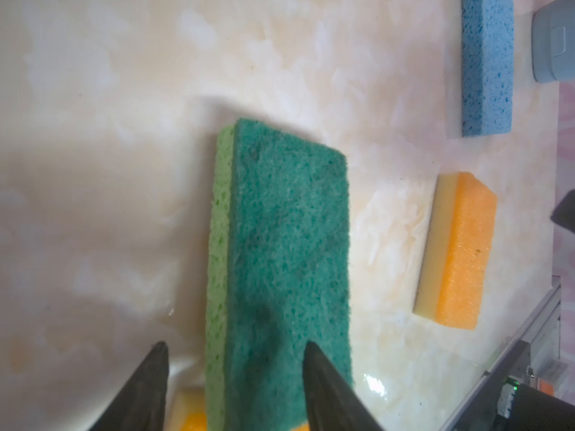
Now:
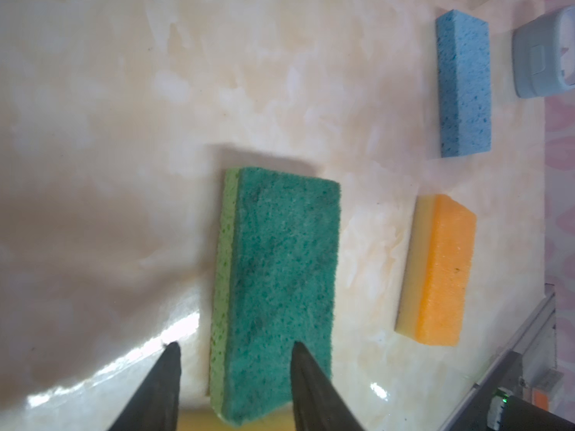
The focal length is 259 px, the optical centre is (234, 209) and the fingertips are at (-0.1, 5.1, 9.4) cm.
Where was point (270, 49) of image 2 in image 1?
[299, 1]
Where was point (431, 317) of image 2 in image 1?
[452, 298]
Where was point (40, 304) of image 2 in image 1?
[52, 259]
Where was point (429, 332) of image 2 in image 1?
[449, 313]
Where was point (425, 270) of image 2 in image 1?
[446, 249]
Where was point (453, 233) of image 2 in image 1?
[475, 212]
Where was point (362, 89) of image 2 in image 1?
[388, 56]
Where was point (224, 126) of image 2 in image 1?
[251, 79]
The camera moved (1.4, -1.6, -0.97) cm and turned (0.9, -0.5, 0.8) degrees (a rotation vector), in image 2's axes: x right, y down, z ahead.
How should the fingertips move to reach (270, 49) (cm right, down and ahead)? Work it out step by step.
Same point in image 1: (299, 1)
Lens distortion: small
Corrected for the turn = (299, 1) rotated by (-0.9, 0.5, -0.8) degrees = (298, 6)
Parallax in y = 6 - 49 = -43 px
Pixels from centre = 6 - 209 = -203 px
Depth = (focal length · move down - pixels from centre · move ahead) / parallax = (259 · (-1.6) - (-203) · (-0.97)) / (-43) = (-414.4 - 196.91) / (-43) = -611.31 / (-43) = 14.2 cm
Right of the camera ≈ 2.0 cm
Down from the camera ≈ -8.2 cm
From the fingertips = (right, down, depth) - fingertips = (2.0, -8.2, 14.2) - (-0.1, 5.1, 9.4) = (2.1, -13.3, 4.8) cm
If I closed now, would that point be between the fingertips? no
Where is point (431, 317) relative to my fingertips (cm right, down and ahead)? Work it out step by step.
Same point in image 1: (452, 298)
Lens distortion: small
Corrected for the turn = (452, 298) rotated by (-0.9, 0.5, -0.8) degrees = (458, 300)
Parallax in x = 458 - 431 = 27 px
Pixels from centre = 458 - 234 = 224 px
Depth = (focal length · move right - pixels from centre · move ahead) / parallax = (259 · 1.4 - 224 · (-0.97)) / 27 = (362.6 - (-217.28)) / 27 = 579.88 / 27 = 21.5 cm
Right of the camera ≈ 16.4 cm
Down from the camera ≈ 8.4 cm
From the fingertips = (right, down, depth) - fingertips = (16.4, 8.4, 21.5) - (-0.1, 5.1, 9.4) = (16.5, 3.3, 12.1) cm
If I closed now, would that point be between the fingertips? no
